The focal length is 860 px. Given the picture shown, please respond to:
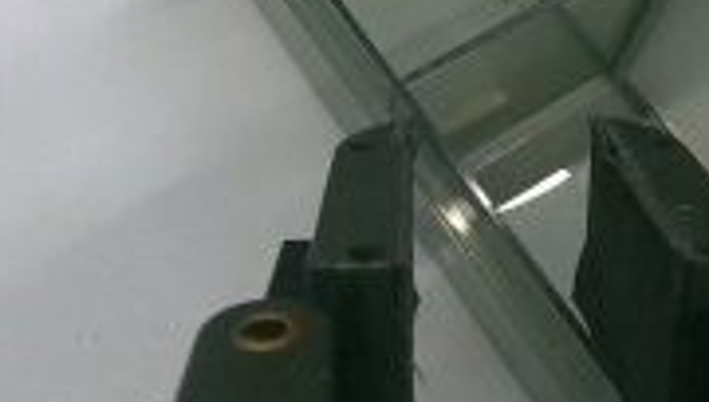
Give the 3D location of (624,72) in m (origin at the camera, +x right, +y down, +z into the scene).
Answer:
(0.049, -0.023, 0.149)

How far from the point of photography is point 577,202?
0.144 metres

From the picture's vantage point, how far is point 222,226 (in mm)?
145

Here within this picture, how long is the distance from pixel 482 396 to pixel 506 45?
56mm

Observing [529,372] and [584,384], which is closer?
[584,384]

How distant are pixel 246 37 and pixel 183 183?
30 mm

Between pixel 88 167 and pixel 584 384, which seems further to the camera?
pixel 88 167

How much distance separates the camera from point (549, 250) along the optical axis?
14.0 centimetres

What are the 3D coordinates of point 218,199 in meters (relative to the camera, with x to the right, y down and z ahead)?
(-0.022, -0.001, 0.146)

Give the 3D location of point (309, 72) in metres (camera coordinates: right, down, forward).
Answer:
(-0.008, -0.023, 0.152)

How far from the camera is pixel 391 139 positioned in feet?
0.306

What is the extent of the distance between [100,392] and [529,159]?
78mm

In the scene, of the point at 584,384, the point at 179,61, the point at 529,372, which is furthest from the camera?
the point at 179,61

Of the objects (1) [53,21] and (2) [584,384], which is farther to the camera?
(1) [53,21]

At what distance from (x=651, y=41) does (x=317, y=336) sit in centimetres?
9.5

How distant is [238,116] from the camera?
5.99 inches

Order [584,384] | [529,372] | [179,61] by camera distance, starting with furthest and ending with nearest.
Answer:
[179,61]
[529,372]
[584,384]

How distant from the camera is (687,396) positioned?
0.072 meters

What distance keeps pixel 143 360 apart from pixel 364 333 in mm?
76

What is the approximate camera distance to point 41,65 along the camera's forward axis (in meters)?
0.157

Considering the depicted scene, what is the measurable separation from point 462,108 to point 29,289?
0.076 metres

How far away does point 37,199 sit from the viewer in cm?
14.7

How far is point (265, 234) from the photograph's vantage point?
0.144 meters
